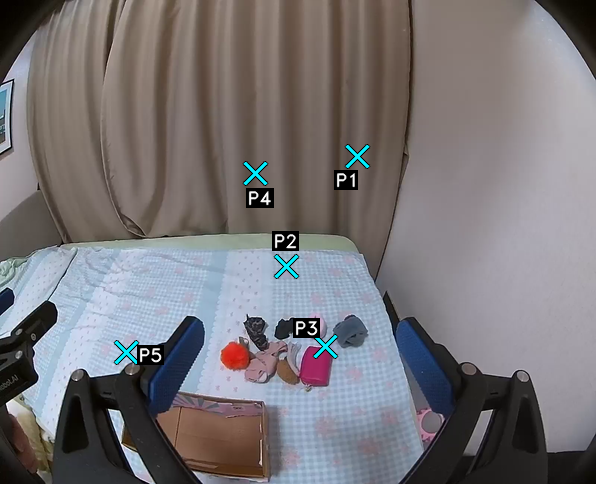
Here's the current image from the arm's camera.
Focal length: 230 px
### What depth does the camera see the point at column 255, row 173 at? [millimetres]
937

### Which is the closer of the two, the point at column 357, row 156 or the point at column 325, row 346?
point at column 325, row 346

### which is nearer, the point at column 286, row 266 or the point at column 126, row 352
point at column 126, row 352

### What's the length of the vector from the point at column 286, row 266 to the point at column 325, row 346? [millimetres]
358

